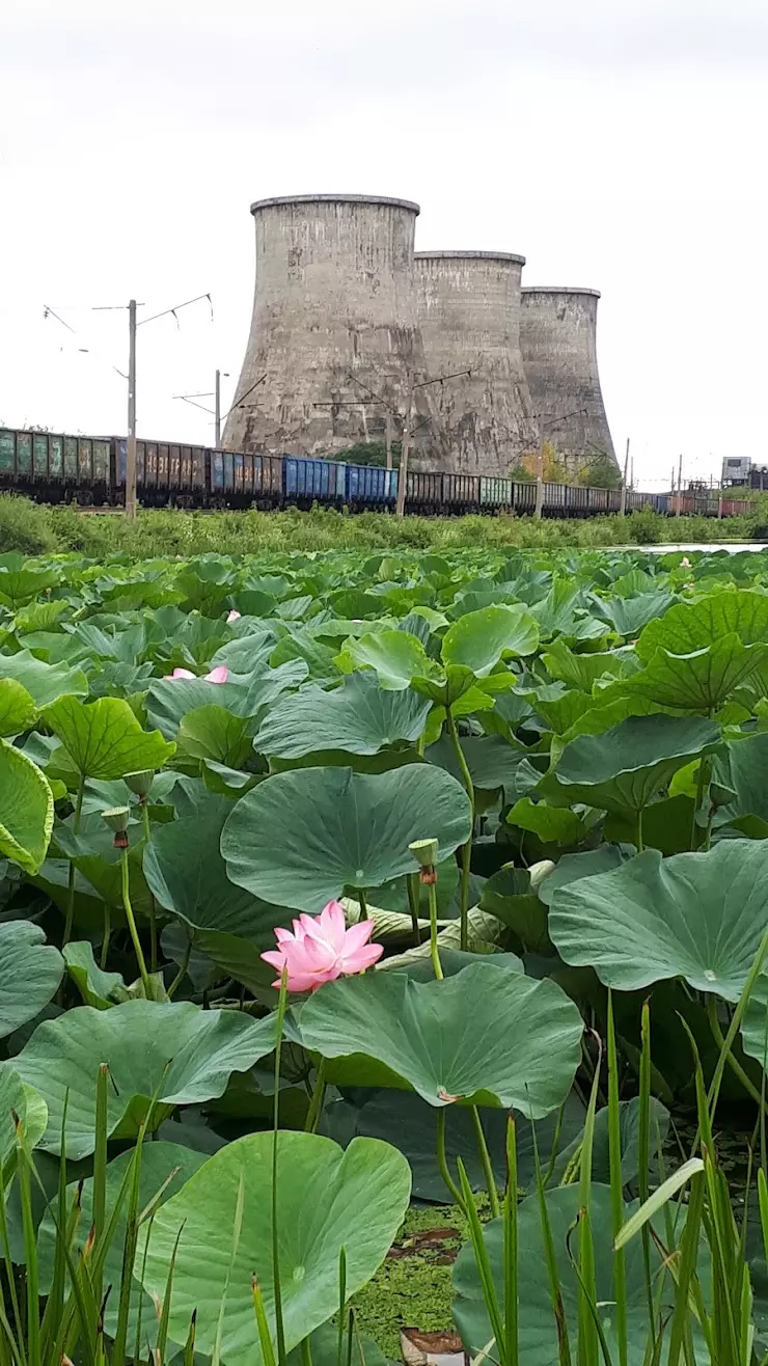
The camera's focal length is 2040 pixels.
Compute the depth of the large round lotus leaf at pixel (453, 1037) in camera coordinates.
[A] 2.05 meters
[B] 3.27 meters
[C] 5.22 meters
[B]

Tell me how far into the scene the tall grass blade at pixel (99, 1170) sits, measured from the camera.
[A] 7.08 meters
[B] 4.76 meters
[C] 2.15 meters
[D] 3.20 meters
[D]

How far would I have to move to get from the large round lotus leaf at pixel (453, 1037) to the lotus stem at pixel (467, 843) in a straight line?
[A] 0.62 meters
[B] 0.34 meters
[B]

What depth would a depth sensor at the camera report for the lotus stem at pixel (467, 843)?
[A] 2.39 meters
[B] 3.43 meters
[B]

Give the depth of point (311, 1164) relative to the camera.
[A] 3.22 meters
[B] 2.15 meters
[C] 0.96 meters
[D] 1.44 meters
[A]

